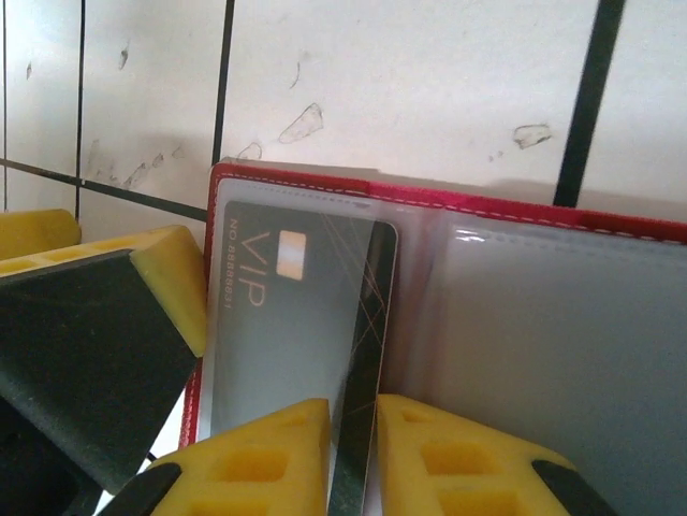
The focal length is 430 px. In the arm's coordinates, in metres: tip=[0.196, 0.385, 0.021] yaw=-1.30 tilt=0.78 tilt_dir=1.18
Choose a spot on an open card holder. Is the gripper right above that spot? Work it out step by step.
Open card holder: at (558, 333)
Where the gripper would land: (356, 417)
Offset right in the picture ≈ 0.040 m
Offset up in the picture ≈ 0.022 m
Picture right, in the arm's axes = (cos(yaw), sin(yaw)) = (cos(-1.30), sin(-1.30)) = (0.267, -0.964)
Picture up, in the arm's axes = (-sin(yaw), cos(yaw)) = (0.964, 0.267)
Move = offset right × picture right + offset up × picture up = 0.040 × (0.267, -0.964) + 0.022 × (0.964, 0.267) = (0.032, -0.033) m
Target = tip + move = (0.196, 0.385) + (0.032, -0.033) = (0.228, 0.352) m
Distance to move = √(0.032² + (-0.033)²) = 0.046 m
Lined up (within 0.02 m)? 0.046 ≥ 0.02, so no
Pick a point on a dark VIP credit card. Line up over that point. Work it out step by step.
Dark VIP credit card: at (284, 323)
Where the gripper would land: (356, 417)
Offset right in the picture ≈ -0.019 m
Offset up in the picture ≈ 0.020 m
Picture right, in the arm's axes = (cos(yaw), sin(yaw)) = (cos(-1.30), sin(-1.30)) = (0.267, -0.964)
Picture up, in the arm's axes = (-sin(yaw), cos(yaw)) = (0.964, 0.267)
Move = offset right × picture right + offset up × picture up = -0.019 × (0.267, -0.964) + 0.020 × (0.964, 0.267) = (0.014, 0.024) m
Target = tip + move = (0.196, 0.385) + (0.014, 0.024) = (0.210, 0.409) m
Distance to move = √(0.014² + 0.024²) = 0.028 m
Lined up to begin with (within 0.02 m)? 0.028 ≥ 0.02, so no
